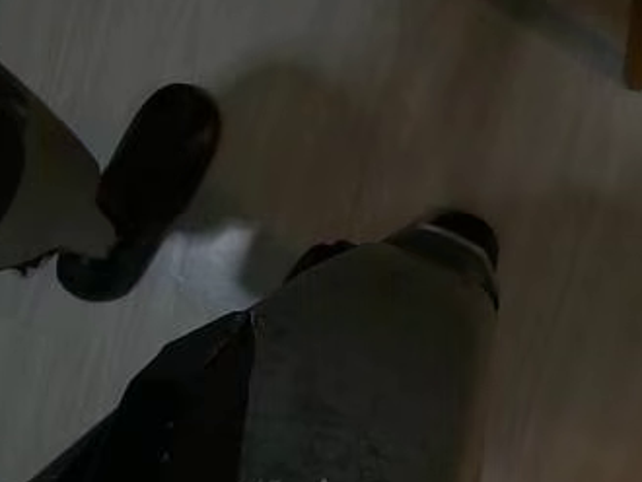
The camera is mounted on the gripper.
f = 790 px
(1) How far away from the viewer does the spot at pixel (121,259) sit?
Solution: Around 626 millimeters.
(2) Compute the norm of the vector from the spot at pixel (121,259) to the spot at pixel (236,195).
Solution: They're about 100 millimeters apart.
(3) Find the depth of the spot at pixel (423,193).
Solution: It's roughly 594 millimeters from the lens.
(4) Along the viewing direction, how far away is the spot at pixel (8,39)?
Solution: The spot at pixel (8,39) sits about 642 millimeters away.
